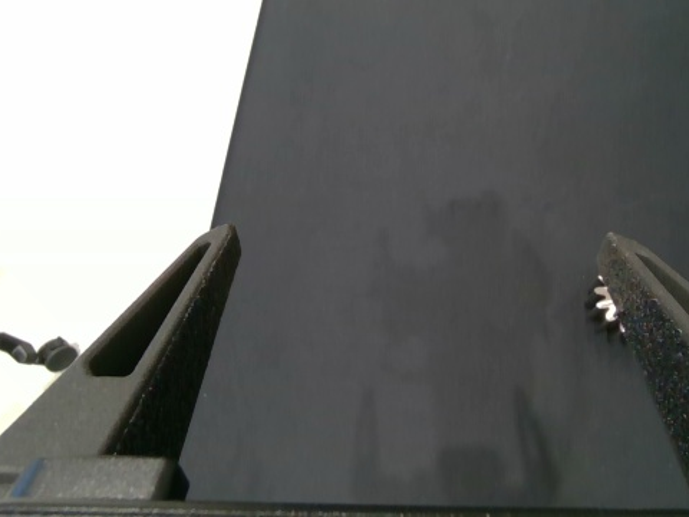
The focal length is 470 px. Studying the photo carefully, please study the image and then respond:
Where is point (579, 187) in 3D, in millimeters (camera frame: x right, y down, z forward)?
(185, -56, 352)

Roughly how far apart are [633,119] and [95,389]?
418mm

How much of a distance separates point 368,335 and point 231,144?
0.742 ft

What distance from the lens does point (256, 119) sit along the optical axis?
0.450 meters

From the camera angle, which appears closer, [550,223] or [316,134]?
[550,223]

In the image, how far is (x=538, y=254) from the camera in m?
0.341

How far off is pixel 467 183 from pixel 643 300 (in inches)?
11.33

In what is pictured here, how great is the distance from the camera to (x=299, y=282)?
1.250 feet

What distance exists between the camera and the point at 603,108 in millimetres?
370

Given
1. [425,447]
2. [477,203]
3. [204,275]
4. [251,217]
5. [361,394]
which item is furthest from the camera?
[251,217]

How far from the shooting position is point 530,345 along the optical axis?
321mm

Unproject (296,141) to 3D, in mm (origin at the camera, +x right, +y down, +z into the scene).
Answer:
(-43, -107, 430)

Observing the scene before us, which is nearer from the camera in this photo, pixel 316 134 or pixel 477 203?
pixel 477 203

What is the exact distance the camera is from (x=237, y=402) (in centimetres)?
36.0

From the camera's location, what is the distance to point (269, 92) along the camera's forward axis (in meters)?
0.458

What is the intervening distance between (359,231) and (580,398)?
0.204 metres

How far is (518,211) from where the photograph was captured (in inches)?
14.04

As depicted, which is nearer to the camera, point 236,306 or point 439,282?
point 439,282

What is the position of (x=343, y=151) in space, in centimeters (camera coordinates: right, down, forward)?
(0.0, -9.5, 41.4)

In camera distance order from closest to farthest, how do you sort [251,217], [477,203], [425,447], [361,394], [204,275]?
[204,275] → [425,447] → [361,394] → [477,203] → [251,217]

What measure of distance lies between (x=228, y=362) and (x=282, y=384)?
0.157 ft

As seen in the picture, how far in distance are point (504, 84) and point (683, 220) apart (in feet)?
0.603

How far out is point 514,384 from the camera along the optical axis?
0.316m
